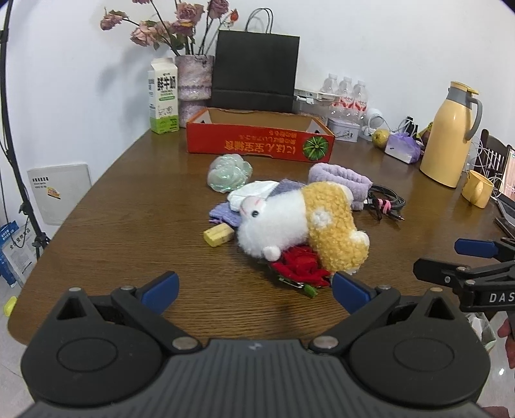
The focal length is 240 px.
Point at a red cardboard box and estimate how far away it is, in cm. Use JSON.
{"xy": [215, 131], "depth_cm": 48.6}
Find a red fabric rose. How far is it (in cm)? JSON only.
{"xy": [297, 264], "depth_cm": 21.4}
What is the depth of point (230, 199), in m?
0.33
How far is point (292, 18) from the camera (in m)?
0.62
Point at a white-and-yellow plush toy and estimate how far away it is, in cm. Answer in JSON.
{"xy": [315, 213], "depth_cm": 21.6}
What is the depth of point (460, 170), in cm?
51.4
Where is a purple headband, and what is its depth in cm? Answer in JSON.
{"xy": [322, 171], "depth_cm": 35.1}
